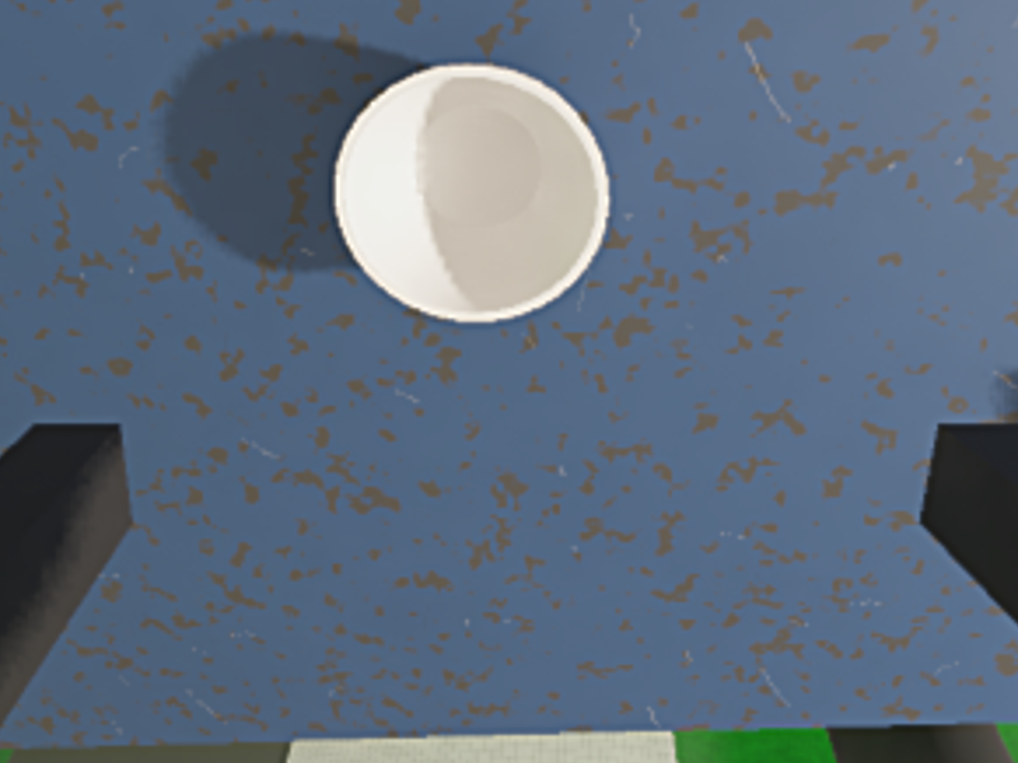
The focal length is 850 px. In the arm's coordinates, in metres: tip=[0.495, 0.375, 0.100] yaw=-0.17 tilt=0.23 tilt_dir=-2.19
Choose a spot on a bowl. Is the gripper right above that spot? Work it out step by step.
Bowl: at (470, 194)
Where the gripper would land: (541, 97)
Gap right in the image ≈ -0.022 m
Gap up in the image ≈ -0.040 m
Image right, in the arm's axes = (cos(yaw), sin(yaw)) = (cos(-0.17), sin(-0.17)) = (0.986, -0.169)
Image up, in the arm's axes = (-sin(yaw), cos(yaw)) = (0.169, 0.986)
Move = gap right × image right + gap up × image up = -0.022 × (0.986, -0.169) + (-0.040) × (0.169, 0.986) = (-0.028, -0.036) m
Target = tip + move = (0.495, 0.375) + (-0.028, -0.036) = (0.467, 0.339) m
Length of the move = √((-0.028)² + (-0.036)²) = 0.046 m
Lined up (within 0.02 m)? 0.046 ≥ 0.02, so no
